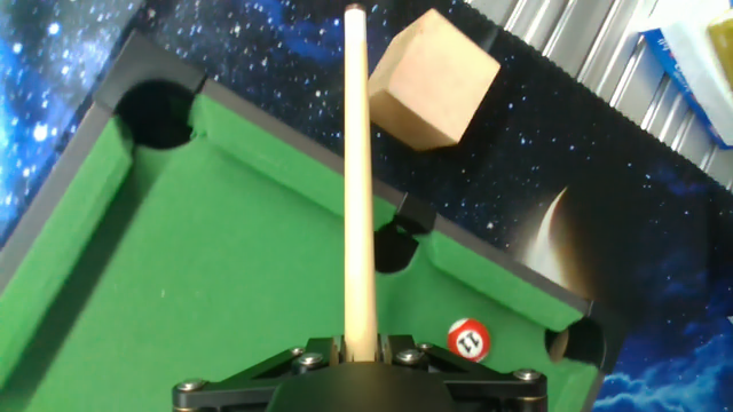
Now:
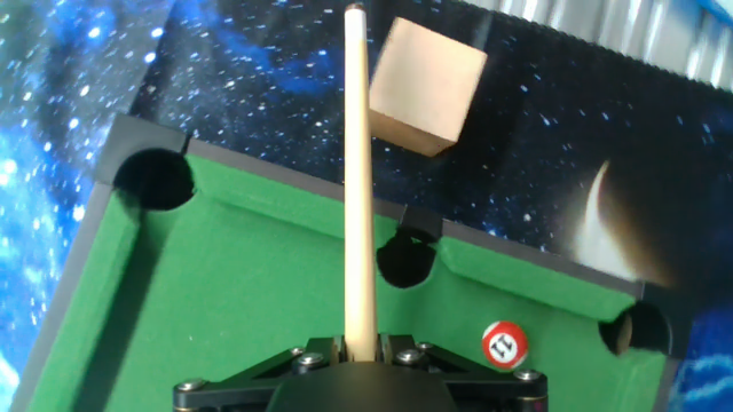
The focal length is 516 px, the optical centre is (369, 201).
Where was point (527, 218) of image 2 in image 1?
[490, 225]
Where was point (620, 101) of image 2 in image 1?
[586, 136]
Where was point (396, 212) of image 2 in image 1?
[395, 199]
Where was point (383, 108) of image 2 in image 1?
[398, 93]
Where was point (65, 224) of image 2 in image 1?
[23, 142]
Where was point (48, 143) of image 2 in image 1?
[19, 45]
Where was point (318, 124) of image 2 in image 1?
[318, 94]
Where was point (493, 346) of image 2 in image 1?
[460, 341]
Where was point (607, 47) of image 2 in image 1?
[586, 86]
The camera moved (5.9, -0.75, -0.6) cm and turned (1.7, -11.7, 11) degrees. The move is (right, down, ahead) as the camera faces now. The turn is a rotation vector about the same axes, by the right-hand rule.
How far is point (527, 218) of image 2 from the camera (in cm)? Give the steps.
Same point in image 1: (490, 225)
Lens distortion: small
With the camera's turn undone = (490, 225) rotated by (-1.7, 11.7, -11) degrees = (612, 207)
Disparity in x = 612 - 527 = 85 px
Pixels from centre = 612 - 369 = 243 px
Depth = (focal length * move right - pixels from centre * move ahead) / disparity = (516 * 5.9 - 243 * (-0.6)) / 85 = (3044.4 - (-145.8)) / 85 = 3190.2 / 85 = 37.5 cm
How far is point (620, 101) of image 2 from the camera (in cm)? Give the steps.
Same point in image 1: (586, 136)
Lens distortion: small
With the camera's turn undone = (586, 136) rotated by (-1.7, 11.7, -11) degrees = (704, 90)
Disparity in x = 704 - 620 = 84 px
Pixels from centre = 704 - 369 = 335 px
Depth = (focal length * move right - pixels from centre * move ahead) / disparity = (516 * 5.9 - 335 * (-0.6)) / 84 = (3044.4 - (-201)) / 84 = 3245.4 / 84 = 38.6 cm
